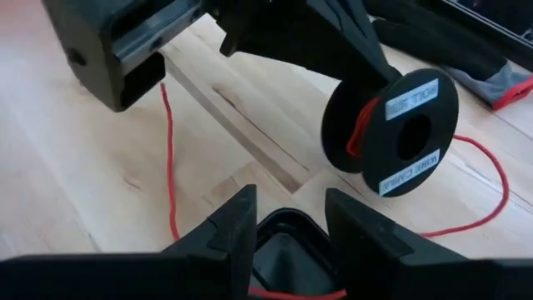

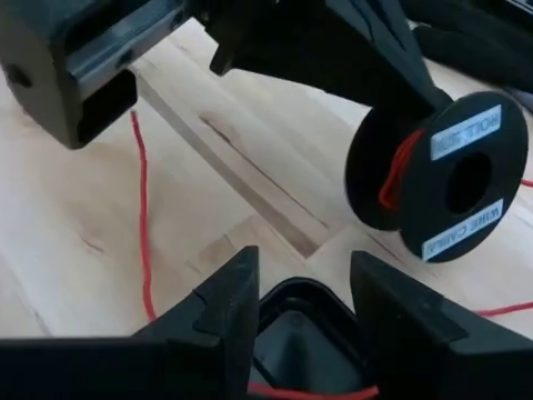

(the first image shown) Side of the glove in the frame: right.
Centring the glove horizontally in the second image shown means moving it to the left.
